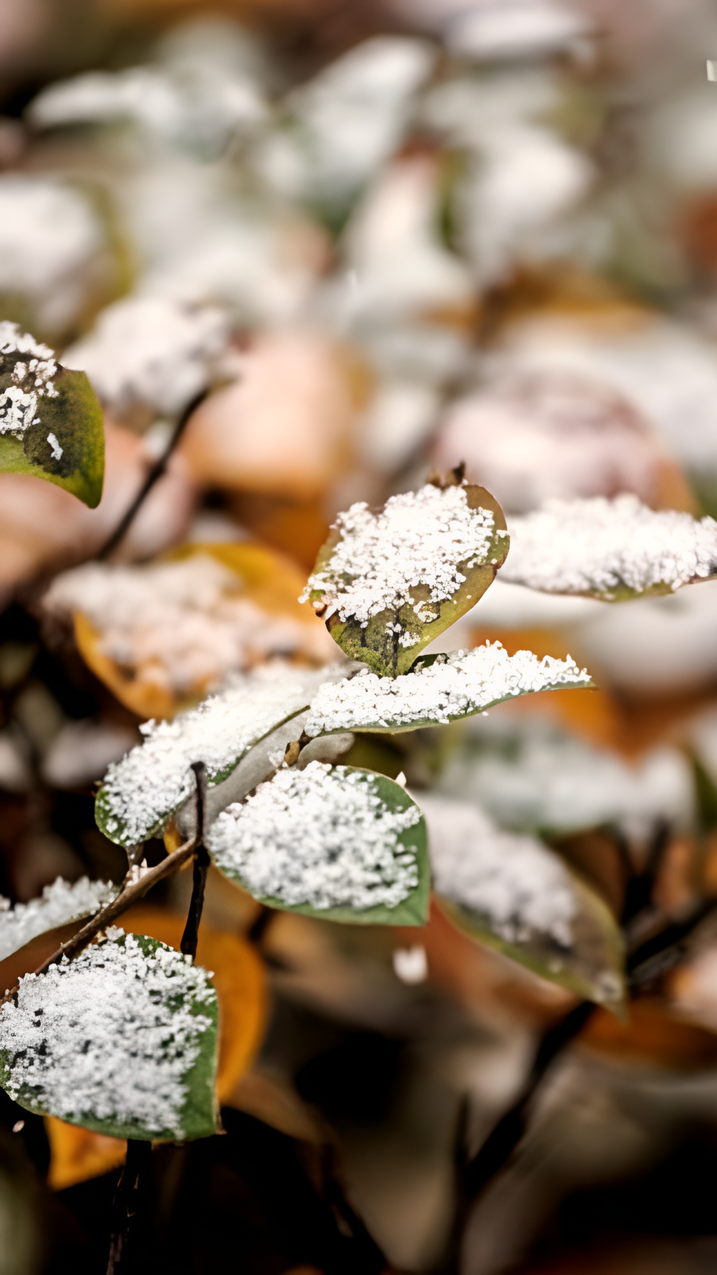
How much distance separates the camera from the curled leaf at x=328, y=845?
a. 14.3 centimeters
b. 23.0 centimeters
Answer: a
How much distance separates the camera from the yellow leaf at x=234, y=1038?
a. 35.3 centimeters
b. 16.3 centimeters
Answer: b
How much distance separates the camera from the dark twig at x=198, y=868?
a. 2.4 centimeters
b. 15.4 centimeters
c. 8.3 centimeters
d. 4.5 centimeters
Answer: b
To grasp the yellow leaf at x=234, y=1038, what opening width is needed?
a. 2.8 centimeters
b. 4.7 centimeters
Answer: a
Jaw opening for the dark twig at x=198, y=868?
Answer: 0.2 centimeters
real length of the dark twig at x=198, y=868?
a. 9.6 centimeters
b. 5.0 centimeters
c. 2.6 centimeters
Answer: c
